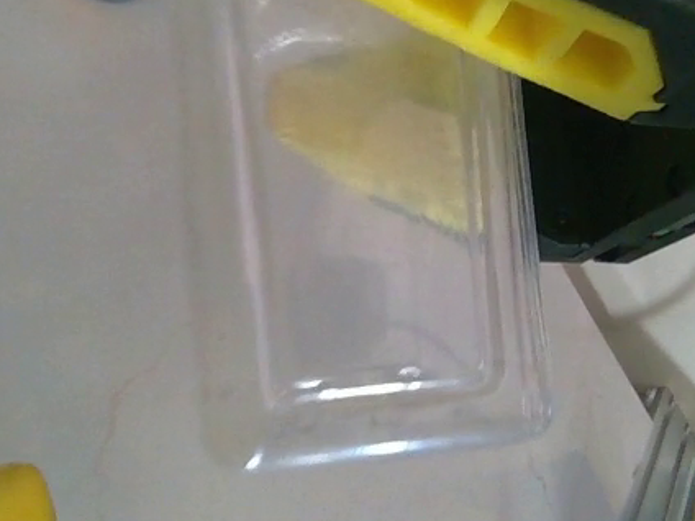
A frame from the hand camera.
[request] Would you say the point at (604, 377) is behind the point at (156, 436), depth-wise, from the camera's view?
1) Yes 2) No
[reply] 1) Yes
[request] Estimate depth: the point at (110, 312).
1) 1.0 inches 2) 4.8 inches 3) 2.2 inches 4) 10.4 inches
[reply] 4) 10.4 inches
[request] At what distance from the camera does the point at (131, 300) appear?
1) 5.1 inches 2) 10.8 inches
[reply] 2) 10.8 inches
